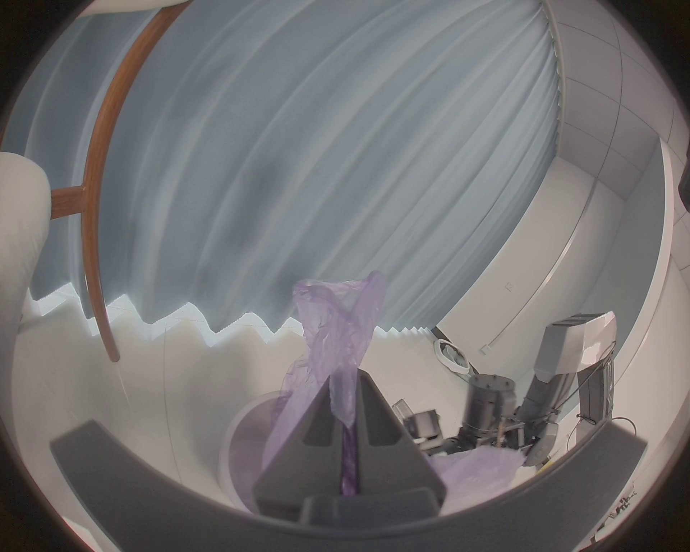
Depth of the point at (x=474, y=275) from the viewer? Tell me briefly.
Depth: 1591 mm.
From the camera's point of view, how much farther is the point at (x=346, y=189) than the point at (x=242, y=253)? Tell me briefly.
99 mm farther.
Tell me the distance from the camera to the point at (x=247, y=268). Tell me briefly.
408 mm.
